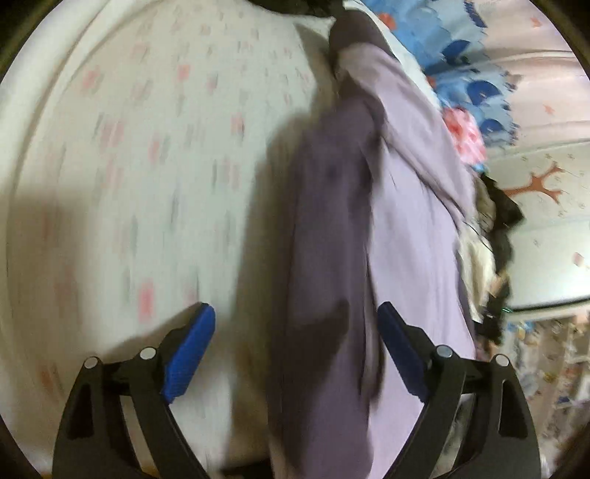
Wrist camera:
Please tell me whether pixel <217, 395> or pixel <308, 123> is farther from the camera.
Pixel <308, 123>
Judging from the image, how far is pixel <217, 395> from pixel <294, 106>?
19.8 centimeters
distance from camera to pixel <190, 407>?
7.1 centimeters
Can you tell if pixel <204, 97> is more than 4.2 centimeters away from the camera? Yes or no?
Yes
Please compare pixel <475, 176> and pixel <294, 106> and say which is nearer to the camera.
Pixel <294, 106>
Camera distance of pixel <130, 377>?
4.4 centimeters
